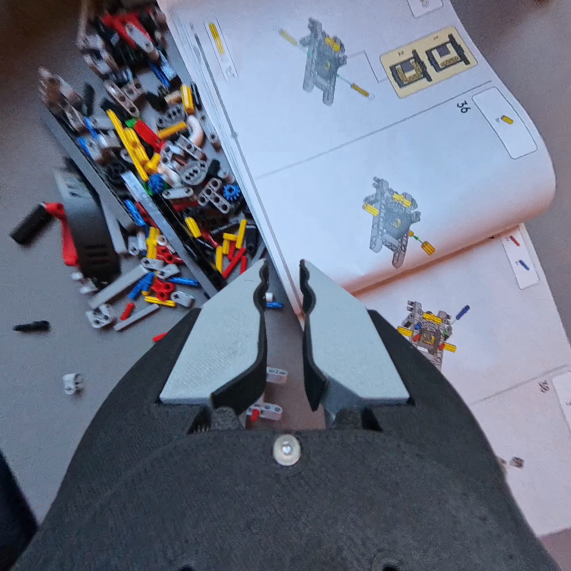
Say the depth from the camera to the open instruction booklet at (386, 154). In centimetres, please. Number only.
17.4
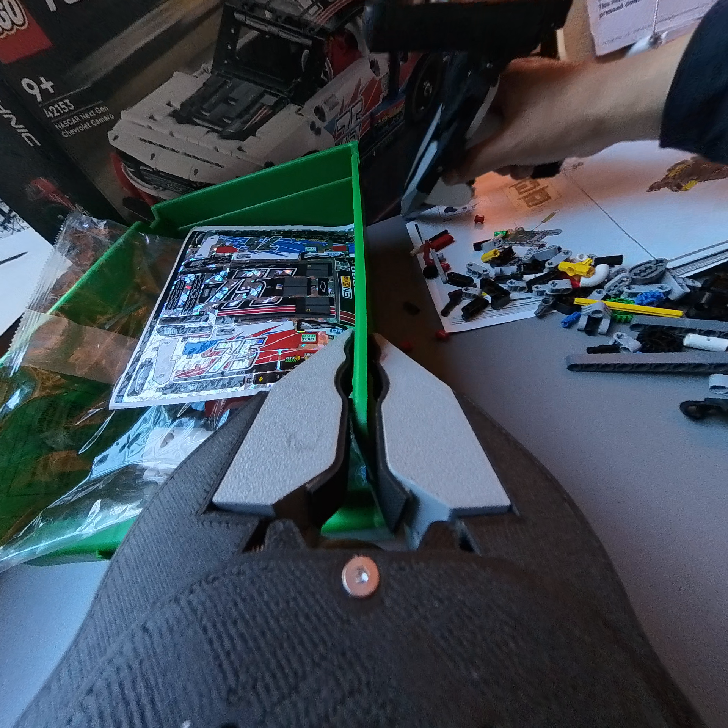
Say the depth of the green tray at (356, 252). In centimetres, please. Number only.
15.6
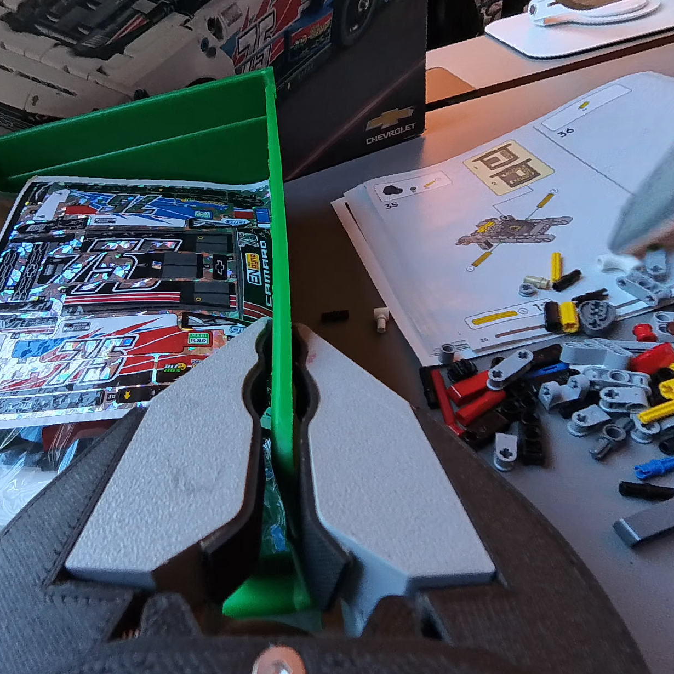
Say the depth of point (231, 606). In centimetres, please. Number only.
11.9
